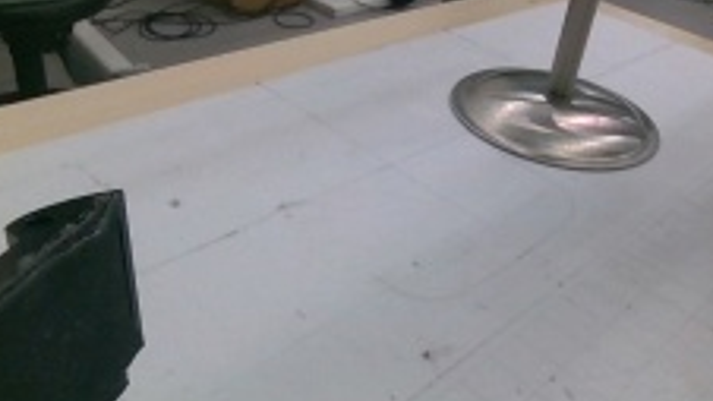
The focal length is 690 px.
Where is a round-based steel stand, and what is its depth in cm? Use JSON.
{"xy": [578, 131], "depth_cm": 46.5}
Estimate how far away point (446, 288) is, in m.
0.324
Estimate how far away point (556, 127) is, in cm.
46.6
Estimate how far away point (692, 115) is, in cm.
52.9
